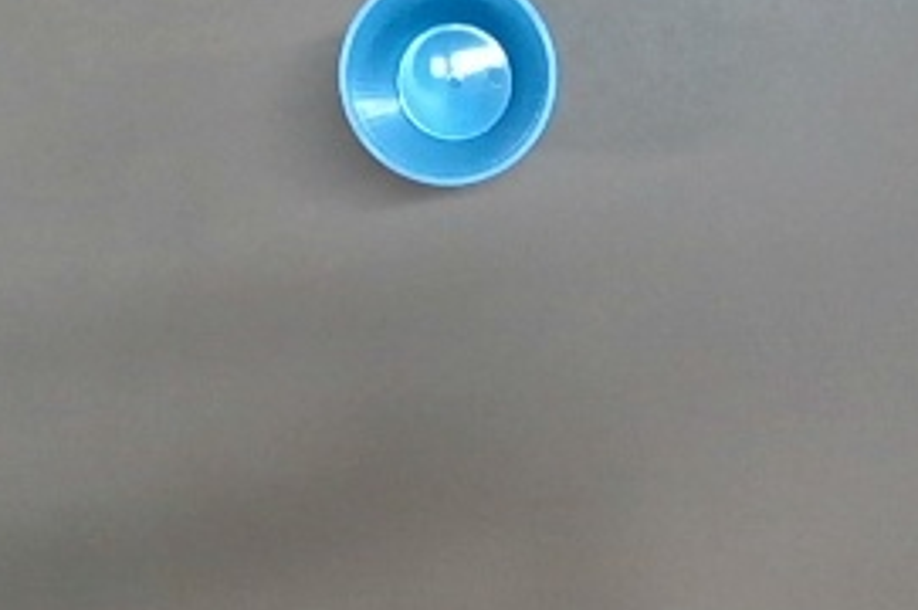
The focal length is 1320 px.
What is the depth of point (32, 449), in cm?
63.4
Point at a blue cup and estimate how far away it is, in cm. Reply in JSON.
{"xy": [445, 69], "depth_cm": 56.7}
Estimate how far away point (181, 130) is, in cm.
60.5
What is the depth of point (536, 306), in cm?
62.0
